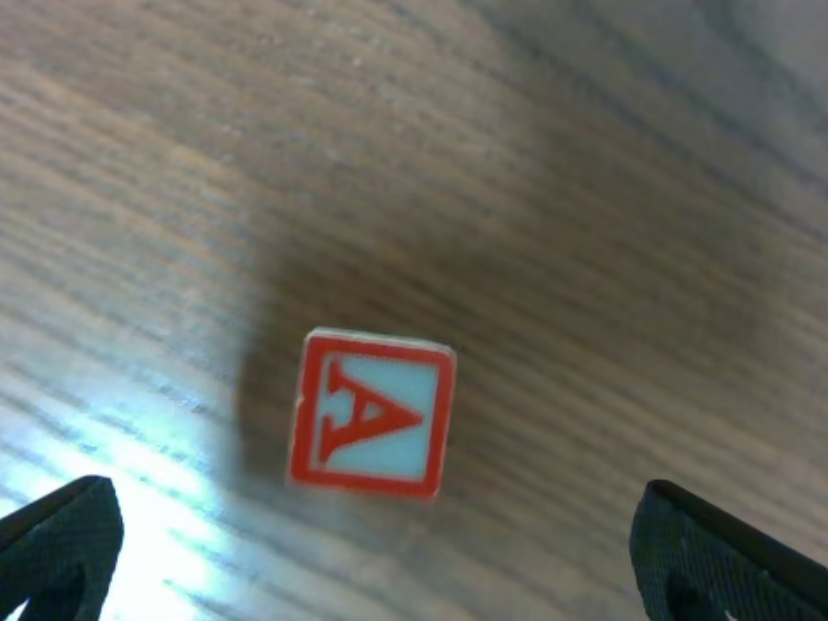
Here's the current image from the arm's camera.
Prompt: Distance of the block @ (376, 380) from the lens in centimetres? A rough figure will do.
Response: Depth: 11 centimetres.

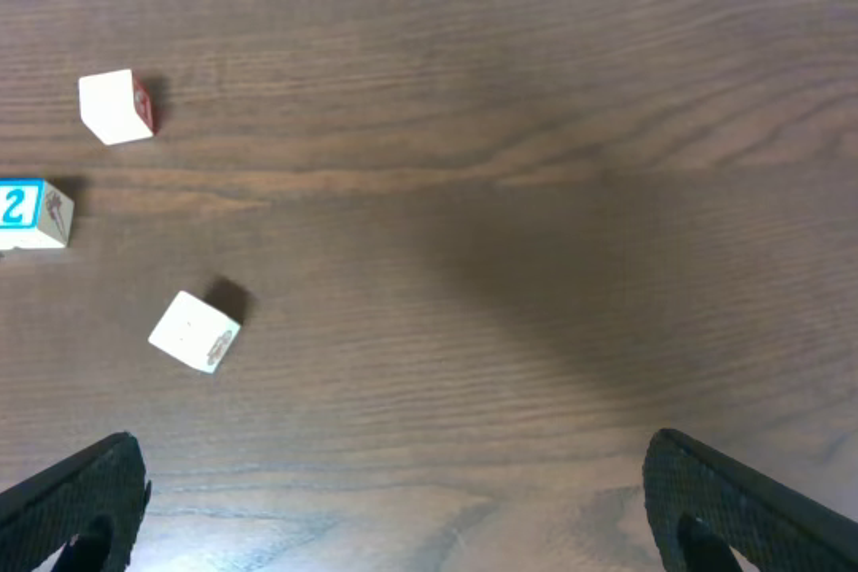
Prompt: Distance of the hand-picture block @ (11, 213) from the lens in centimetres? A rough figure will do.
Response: Depth: 28 centimetres.

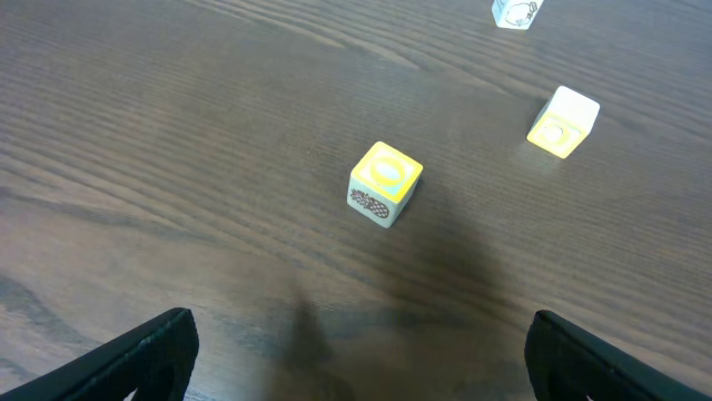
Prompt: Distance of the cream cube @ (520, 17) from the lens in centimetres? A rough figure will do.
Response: Depth: 31 centimetres.

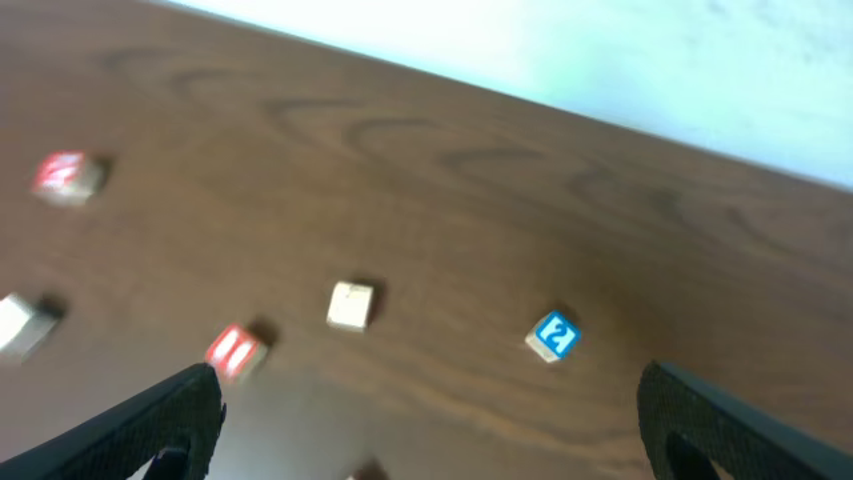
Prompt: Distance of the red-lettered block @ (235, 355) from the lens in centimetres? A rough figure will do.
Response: Depth: 34 centimetres.

